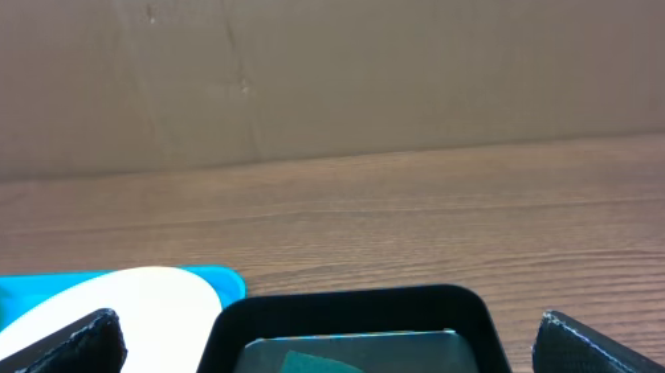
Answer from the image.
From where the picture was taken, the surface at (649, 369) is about 69 millimeters away.
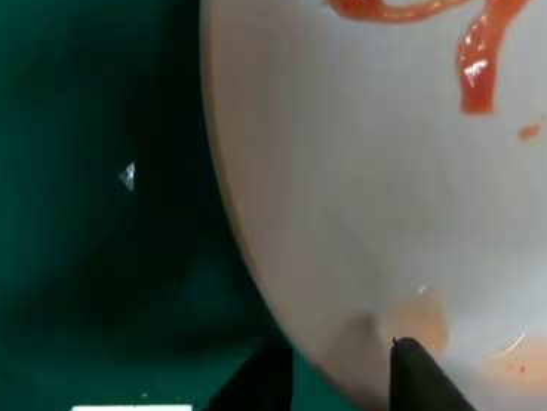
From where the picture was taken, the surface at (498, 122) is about 95 millimeters away.
